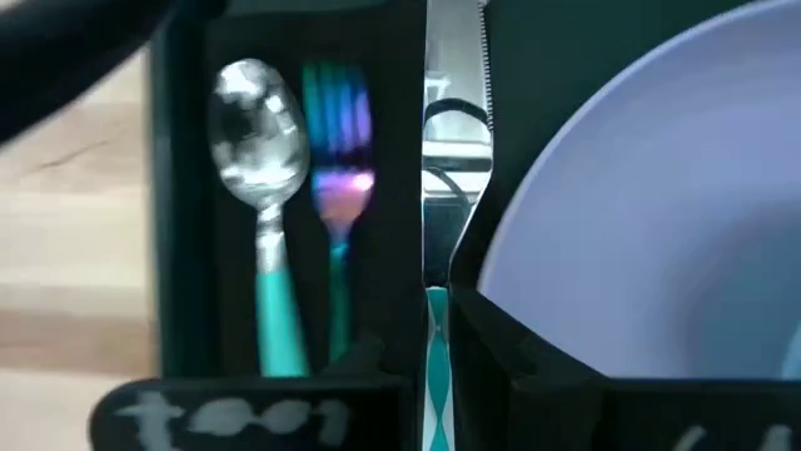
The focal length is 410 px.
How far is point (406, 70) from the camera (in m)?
0.159
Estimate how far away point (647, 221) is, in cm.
15.0
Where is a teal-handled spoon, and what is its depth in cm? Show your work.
Position in the image: (257, 130)
Edge pixels: (240, 60), (308, 367)
Size in pixels = sqrt((308 - 240)**2 + (367 - 60)**2) = 314 px
True size ~ 12.9 cm
Distance from the camera = focal length * true size / size in pixels = 410 * 12.9 / 314 = 16.8 cm
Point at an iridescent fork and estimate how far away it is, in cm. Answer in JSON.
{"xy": [334, 85], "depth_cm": 16.1}
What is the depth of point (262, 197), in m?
0.166
